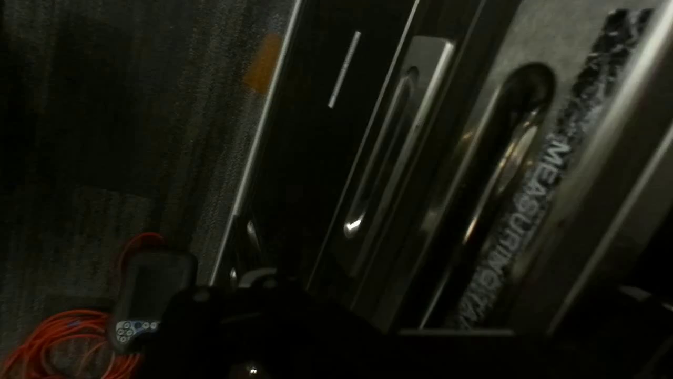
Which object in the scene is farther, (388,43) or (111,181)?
(111,181)

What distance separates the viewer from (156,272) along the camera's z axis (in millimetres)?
974

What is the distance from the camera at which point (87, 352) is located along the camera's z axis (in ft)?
3.283

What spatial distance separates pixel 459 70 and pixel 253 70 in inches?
27.50

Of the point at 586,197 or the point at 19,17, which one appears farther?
the point at 19,17

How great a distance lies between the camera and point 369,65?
1.308 ft

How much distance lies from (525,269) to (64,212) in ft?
3.257

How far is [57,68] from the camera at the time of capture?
0.753 metres

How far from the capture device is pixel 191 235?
0.989 m

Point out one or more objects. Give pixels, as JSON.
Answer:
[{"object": "handle", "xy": [489, 195]}, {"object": "label", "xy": [526, 220]}]

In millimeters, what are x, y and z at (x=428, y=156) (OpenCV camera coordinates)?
(66, -25, 281)

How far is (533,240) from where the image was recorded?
0.463 feet

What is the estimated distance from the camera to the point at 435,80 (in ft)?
0.950

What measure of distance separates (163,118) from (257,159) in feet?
0.926

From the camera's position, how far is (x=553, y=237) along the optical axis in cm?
13.3

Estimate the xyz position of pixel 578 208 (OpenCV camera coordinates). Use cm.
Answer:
(8.0, 0.6, 12.8)

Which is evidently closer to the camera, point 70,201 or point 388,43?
point 388,43

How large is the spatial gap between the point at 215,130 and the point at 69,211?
1.214ft
